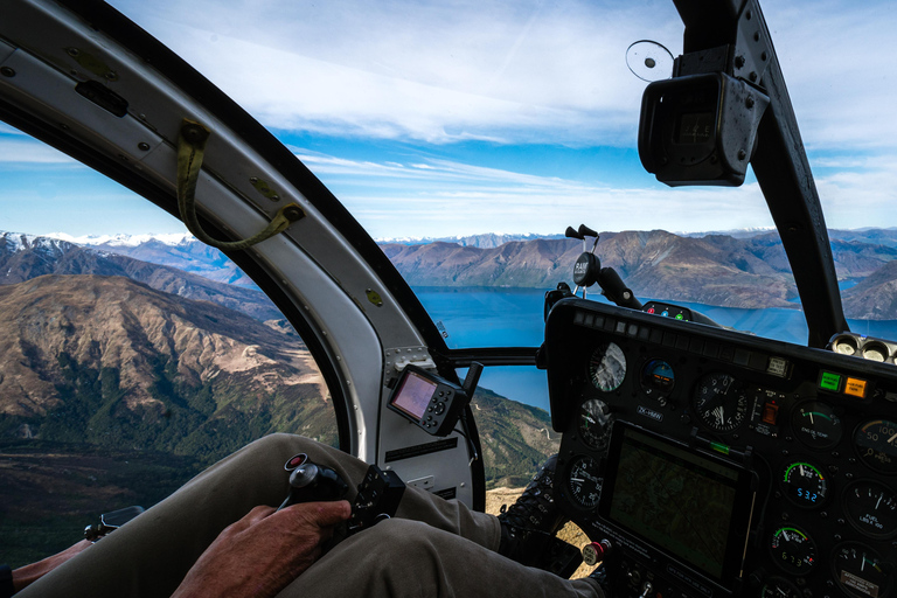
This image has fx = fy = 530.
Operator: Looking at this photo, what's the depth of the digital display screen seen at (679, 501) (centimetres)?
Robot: 66.3 cm
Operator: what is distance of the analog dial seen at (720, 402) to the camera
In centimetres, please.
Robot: 65.6 cm
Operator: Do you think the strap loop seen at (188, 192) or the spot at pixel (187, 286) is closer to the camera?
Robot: The strap loop seen at (188, 192)
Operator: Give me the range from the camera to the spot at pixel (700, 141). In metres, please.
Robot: 0.526 m
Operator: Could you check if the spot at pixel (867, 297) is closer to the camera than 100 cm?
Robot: Yes
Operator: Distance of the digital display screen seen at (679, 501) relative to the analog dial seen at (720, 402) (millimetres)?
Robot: 134 mm
